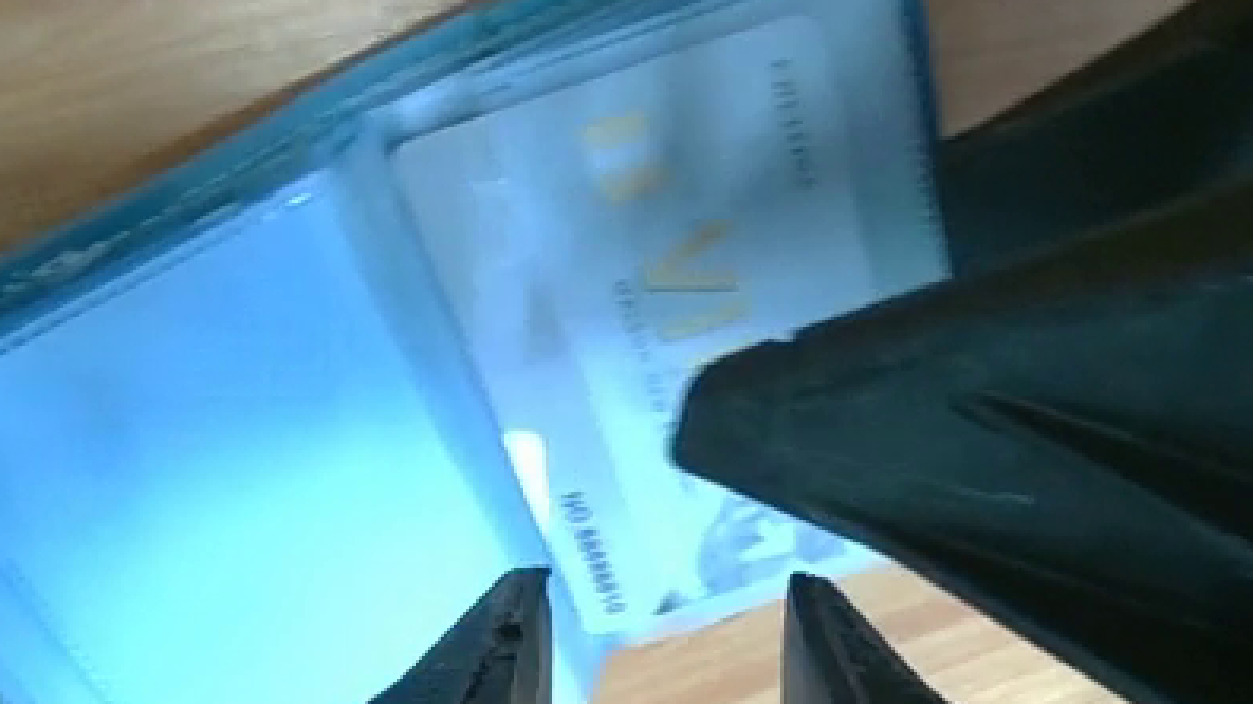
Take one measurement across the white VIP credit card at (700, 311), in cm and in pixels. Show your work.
Actual span ≈ 6.6 cm
Edges: (483, 382), (936, 235)
Apparent span = √((936 - 483)² + (382 - 235)²) = 476 px
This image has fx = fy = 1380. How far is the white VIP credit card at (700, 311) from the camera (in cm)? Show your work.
Depth = focal length × actual span / apparent span = 1380 × 6.6 / 476 = 19.1 cm
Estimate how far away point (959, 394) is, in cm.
14.9
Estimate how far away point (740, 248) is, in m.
0.19
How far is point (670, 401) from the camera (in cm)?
19.2
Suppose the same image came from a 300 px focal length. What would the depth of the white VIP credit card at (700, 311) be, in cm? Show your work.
Depth = focal length × actual span / apparent span = 300 × 6.6 / 476 = 4.2 cm
